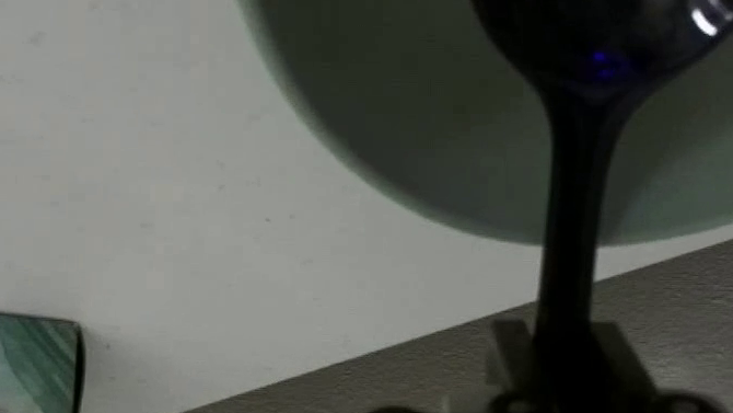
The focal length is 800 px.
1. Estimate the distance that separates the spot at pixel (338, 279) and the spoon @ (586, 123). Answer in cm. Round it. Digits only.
15
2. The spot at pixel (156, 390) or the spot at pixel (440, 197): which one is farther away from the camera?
spot at pixel (156, 390)
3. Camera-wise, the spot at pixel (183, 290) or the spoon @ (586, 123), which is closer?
spoon @ (586, 123)
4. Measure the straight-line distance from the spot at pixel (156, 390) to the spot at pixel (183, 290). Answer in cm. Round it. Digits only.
6
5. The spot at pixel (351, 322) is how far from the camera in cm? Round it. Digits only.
30
